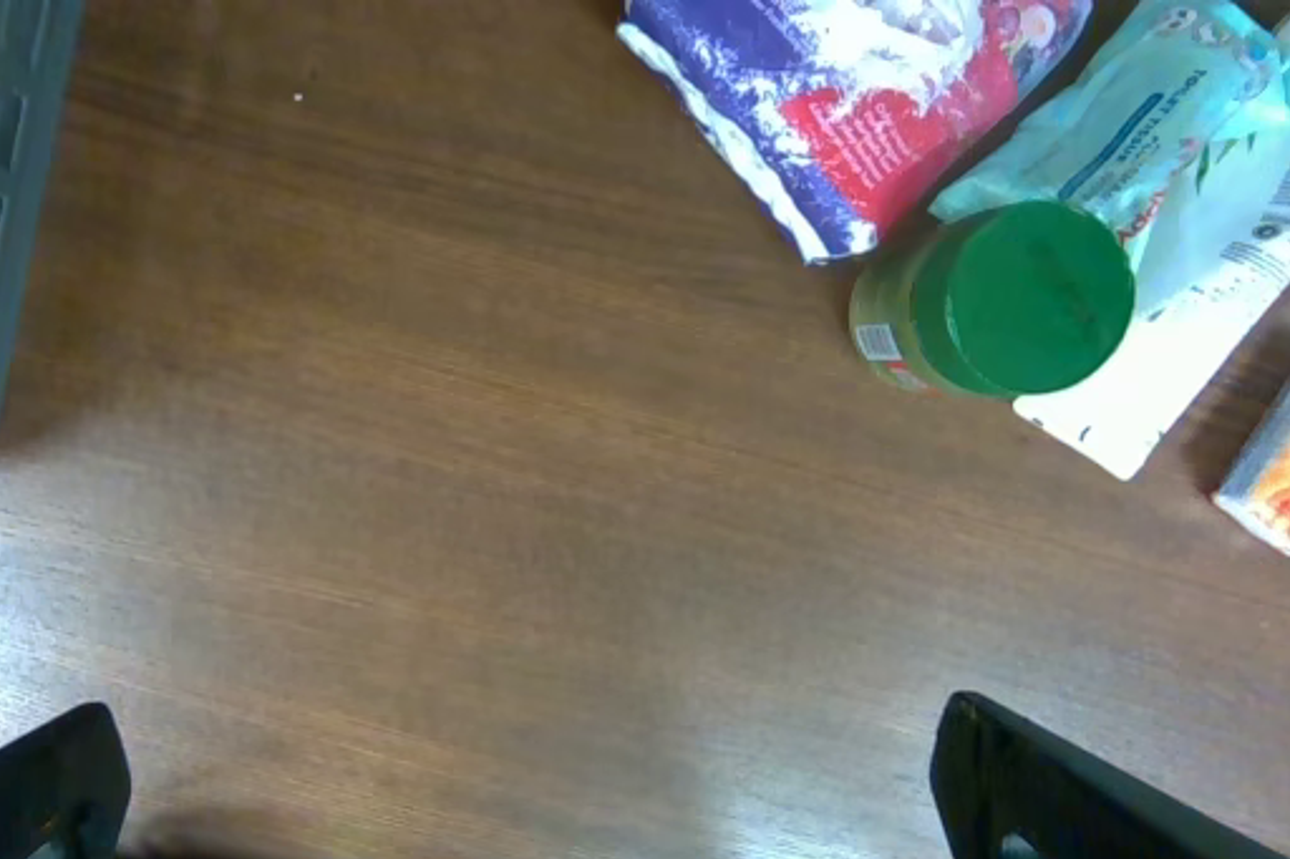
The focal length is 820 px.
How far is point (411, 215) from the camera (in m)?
0.346
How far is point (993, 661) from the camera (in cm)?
37.5
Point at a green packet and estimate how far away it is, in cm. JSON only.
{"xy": [1192, 79], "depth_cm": 30.5}
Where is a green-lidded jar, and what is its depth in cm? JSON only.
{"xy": [991, 316], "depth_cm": 27.4}
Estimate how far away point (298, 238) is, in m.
0.345
